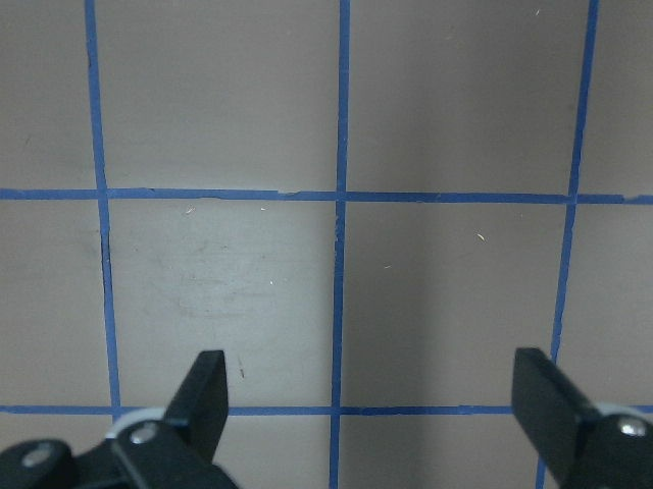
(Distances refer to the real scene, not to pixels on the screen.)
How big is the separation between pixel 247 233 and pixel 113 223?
135mm

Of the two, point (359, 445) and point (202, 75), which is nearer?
point (202, 75)

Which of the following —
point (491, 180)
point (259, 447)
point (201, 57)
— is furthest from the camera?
point (259, 447)

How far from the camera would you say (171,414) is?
0.359 ft

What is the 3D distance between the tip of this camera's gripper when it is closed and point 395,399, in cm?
40.1

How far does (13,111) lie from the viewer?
1.508 feet

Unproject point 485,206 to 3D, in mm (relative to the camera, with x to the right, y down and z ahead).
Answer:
(155, -38, 493)

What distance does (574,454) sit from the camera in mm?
106

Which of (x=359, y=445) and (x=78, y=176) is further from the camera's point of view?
(x=359, y=445)

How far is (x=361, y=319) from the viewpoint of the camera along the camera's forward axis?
512mm

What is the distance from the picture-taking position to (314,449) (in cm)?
54.0

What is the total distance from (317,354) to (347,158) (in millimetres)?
212

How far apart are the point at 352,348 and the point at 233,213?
193 mm

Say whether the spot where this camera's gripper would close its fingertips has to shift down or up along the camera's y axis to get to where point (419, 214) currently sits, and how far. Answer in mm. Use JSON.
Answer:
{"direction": "up", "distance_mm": 68}

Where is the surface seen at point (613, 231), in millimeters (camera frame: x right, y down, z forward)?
(294, -12, 503)

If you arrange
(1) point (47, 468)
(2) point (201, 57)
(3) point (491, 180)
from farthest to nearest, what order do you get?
1. (3) point (491, 180)
2. (2) point (201, 57)
3. (1) point (47, 468)

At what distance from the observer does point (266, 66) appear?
1.508 ft

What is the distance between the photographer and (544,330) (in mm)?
522

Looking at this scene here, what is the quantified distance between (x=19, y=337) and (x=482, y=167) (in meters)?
0.515

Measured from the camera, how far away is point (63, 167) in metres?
0.471

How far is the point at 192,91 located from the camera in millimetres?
462

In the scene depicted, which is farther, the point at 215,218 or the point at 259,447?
the point at 259,447

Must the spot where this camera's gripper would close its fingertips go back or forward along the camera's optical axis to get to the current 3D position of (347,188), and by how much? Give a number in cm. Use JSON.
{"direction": "forward", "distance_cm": 32.6}

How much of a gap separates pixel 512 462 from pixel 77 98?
609mm

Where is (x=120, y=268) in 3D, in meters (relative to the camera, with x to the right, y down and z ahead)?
(-0.221, 0.026, 0.493)

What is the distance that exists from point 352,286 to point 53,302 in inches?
12.31

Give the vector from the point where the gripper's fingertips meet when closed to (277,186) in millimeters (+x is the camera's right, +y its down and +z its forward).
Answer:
(-70, -95, 323)
